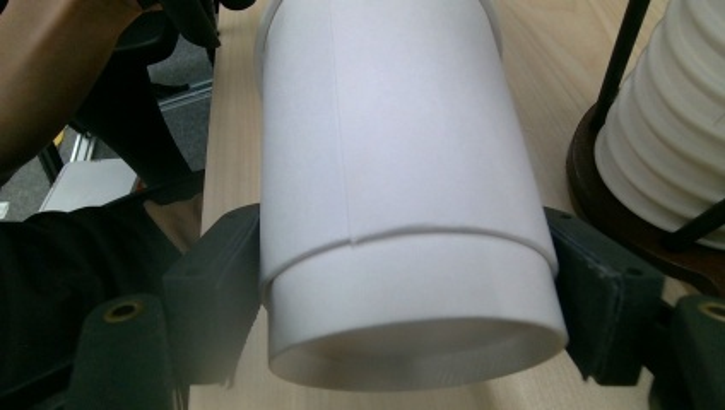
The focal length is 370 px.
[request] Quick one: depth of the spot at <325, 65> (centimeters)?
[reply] 7.1
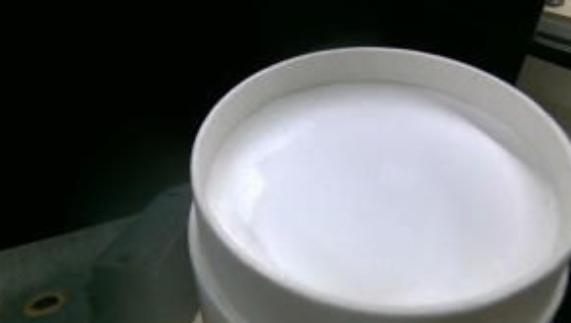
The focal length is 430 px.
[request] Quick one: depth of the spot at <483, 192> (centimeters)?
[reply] 7.5
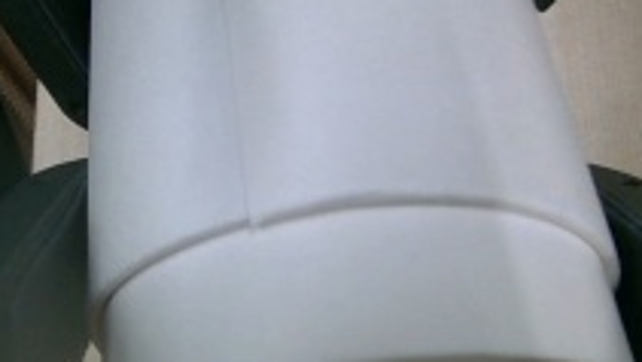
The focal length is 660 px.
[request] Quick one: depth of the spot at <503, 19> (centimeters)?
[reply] 7.1
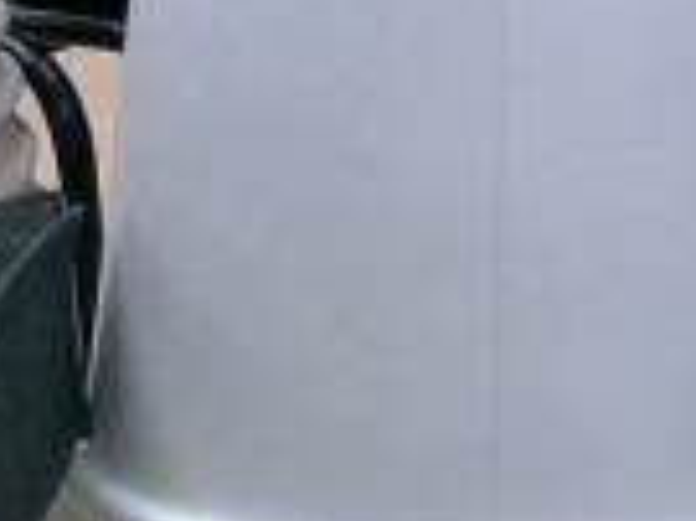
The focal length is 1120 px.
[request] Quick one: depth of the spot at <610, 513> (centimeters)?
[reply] 9.0
